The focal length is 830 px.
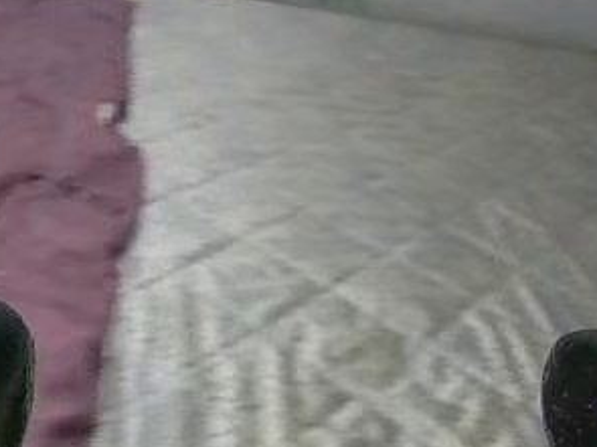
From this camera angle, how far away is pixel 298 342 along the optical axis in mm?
650

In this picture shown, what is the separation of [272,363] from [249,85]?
1.724ft

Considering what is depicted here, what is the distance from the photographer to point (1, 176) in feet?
2.330

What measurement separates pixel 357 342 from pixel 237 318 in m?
0.099

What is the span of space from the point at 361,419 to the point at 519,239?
35.7 cm

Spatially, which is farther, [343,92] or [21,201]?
[343,92]

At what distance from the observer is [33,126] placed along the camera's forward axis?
0.812 metres

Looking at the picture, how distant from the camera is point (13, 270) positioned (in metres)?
0.610

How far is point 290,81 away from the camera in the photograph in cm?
110.7

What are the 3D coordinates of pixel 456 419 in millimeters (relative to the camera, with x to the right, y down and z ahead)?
(118, 147, 612)

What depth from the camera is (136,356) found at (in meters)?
0.594

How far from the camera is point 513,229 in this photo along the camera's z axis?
2.923 ft

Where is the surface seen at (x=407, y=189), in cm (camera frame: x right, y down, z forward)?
(11.8, -3.6, 91.6)

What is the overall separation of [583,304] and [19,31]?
713 millimetres

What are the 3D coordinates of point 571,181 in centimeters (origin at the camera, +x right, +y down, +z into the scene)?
(33.1, -4.9, 103.3)

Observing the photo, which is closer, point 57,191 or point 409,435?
point 409,435

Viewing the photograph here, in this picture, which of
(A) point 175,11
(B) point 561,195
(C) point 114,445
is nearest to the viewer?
(C) point 114,445

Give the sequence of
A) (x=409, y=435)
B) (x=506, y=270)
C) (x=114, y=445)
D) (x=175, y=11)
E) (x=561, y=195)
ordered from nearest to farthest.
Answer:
(x=114, y=445)
(x=409, y=435)
(x=506, y=270)
(x=561, y=195)
(x=175, y=11)

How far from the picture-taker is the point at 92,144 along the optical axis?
801 millimetres

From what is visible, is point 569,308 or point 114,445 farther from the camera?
point 569,308

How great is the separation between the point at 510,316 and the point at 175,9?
29.48 inches

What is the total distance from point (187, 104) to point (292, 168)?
16.8 cm

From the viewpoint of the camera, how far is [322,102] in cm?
107.0
